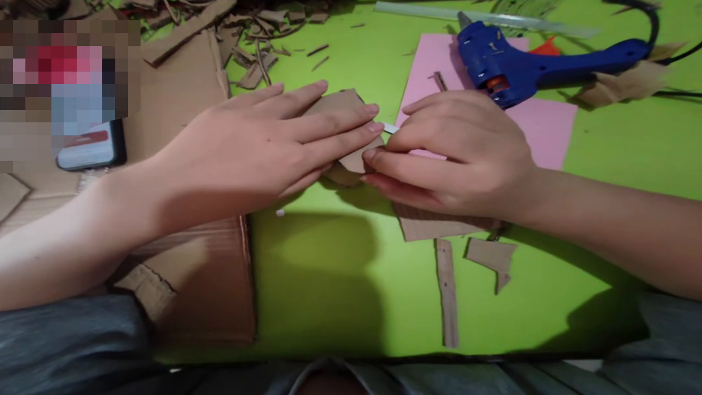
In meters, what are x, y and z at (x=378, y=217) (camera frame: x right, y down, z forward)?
(0.024, 0.027, 0.210)

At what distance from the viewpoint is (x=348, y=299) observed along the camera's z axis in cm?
19.6

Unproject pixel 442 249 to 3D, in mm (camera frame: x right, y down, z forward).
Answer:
(80, 63, 209)

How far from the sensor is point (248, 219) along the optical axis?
0.630ft

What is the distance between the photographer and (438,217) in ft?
0.699

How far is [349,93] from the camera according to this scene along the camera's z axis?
0.160 m

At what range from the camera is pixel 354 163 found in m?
0.152

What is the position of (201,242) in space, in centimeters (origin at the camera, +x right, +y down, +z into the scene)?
(-15.3, 6.2, 18.0)

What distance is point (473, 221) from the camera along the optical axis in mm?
215

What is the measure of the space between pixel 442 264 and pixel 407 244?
35 millimetres

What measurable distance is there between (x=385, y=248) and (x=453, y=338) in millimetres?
113

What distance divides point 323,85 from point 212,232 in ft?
0.652

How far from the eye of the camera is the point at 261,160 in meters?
0.097

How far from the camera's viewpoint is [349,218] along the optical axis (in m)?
0.207

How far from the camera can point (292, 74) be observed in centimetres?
21.6

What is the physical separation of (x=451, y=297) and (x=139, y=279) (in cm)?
30.8

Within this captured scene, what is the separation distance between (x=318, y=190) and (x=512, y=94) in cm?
19.8
